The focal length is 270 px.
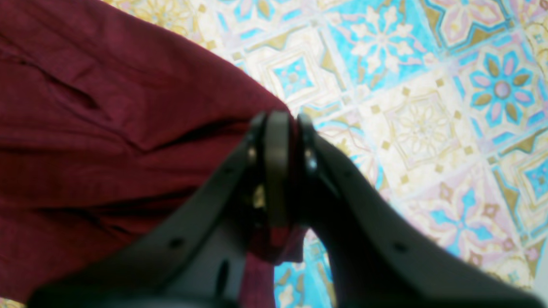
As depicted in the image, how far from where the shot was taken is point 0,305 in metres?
0.20

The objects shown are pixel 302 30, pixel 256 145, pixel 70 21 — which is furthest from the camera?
pixel 302 30

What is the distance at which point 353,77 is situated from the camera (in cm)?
23.1

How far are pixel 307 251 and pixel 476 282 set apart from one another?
18.2 cm

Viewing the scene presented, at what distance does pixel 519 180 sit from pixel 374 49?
7.08 inches

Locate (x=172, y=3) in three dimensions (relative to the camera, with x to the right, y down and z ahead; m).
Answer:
(-0.086, -0.129, 0.227)

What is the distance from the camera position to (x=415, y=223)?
22.5cm

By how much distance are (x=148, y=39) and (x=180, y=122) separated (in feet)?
0.21

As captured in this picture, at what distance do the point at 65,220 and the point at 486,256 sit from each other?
338 mm

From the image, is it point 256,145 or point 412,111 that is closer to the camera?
point 256,145

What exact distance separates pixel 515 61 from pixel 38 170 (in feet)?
1.35

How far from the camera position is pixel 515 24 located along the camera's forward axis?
9.57 inches

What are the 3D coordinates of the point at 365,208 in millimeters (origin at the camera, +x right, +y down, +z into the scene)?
(24, 14, 68)

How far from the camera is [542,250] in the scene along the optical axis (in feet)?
0.75

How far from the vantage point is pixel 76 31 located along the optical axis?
190mm

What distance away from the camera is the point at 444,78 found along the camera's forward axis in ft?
0.77

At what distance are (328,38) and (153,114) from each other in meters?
0.16

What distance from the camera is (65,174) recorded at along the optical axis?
19.2cm

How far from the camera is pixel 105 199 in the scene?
189 millimetres

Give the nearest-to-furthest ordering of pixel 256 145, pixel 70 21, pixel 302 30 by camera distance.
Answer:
1. pixel 256 145
2. pixel 70 21
3. pixel 302 30

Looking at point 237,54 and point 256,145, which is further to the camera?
point 237,54

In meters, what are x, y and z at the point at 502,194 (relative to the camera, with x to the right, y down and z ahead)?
(0.207, 0.037, 0.231)
